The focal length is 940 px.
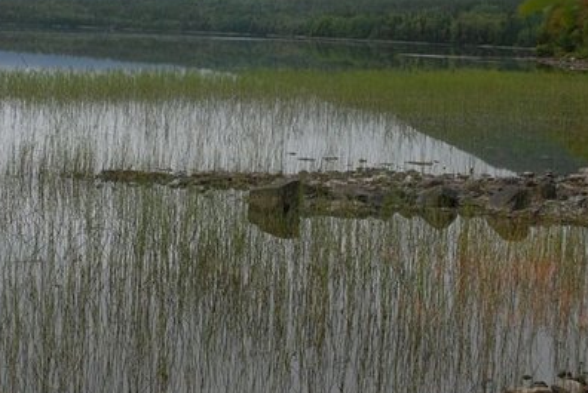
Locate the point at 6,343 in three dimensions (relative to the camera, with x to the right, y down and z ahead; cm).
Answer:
(-199, 102, 651)

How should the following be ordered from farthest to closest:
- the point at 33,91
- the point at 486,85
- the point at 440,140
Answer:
the point at 486,85 → the point at 33,91 → the point at 440,140

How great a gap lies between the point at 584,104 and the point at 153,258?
24373mm

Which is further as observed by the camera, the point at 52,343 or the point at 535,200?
the point at 535,200

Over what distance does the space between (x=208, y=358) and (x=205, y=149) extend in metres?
11.5

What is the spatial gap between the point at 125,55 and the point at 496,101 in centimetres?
2791

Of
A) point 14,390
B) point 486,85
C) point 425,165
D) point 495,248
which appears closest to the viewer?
point 14,390

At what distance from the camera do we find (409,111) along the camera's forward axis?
25525 mm

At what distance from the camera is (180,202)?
1233cm

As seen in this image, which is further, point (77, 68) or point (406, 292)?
point (77, 68)

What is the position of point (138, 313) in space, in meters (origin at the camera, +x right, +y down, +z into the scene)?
(-1.20, 0.90, 7.31)

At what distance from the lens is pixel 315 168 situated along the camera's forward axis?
16.6 meters

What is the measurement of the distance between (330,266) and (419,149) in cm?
1093

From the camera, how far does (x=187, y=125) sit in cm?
2047

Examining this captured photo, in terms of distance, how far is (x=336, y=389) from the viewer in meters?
6.46

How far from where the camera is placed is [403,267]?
850 cm

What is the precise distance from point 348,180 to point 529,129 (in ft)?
35.6

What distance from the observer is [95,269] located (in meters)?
8.24

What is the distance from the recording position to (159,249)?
29.4ft

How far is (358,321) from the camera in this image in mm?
7501

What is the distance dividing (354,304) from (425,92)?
22547 millimetres

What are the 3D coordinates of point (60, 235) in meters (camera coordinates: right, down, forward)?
(-2.44, 0.41, 9.75)

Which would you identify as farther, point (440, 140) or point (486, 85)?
point (486, 85)
